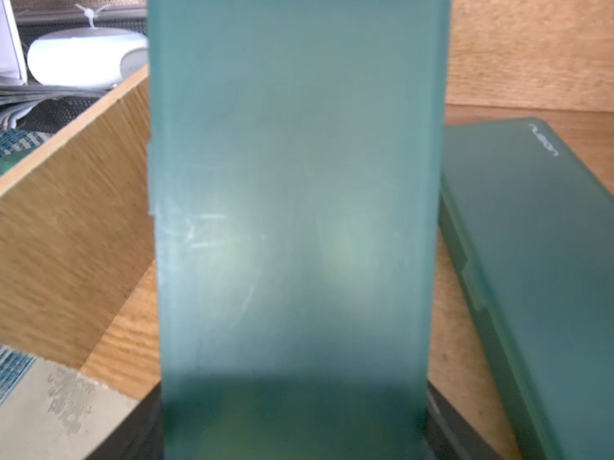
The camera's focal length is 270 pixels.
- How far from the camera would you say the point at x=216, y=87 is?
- 6.0 cm
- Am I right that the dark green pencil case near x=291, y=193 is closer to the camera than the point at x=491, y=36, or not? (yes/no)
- Yes
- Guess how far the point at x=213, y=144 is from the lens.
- 6.1 cm
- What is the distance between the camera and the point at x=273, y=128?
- 6.2 cm
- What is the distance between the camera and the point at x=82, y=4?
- 31.6 cm
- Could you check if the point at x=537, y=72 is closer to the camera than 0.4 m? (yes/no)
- Yes
